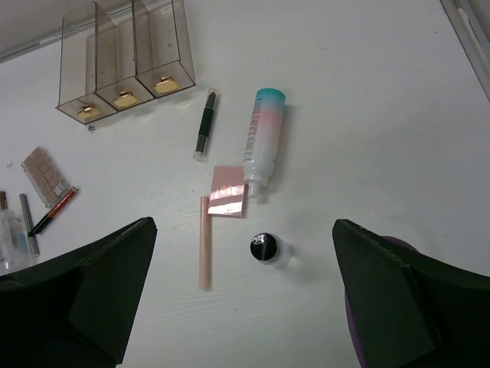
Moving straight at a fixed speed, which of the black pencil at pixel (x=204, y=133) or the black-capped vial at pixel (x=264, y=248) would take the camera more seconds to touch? the black pencil
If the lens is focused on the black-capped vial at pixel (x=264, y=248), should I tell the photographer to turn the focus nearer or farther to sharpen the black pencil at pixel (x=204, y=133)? farther
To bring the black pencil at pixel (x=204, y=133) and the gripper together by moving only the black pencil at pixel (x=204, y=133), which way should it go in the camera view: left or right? right
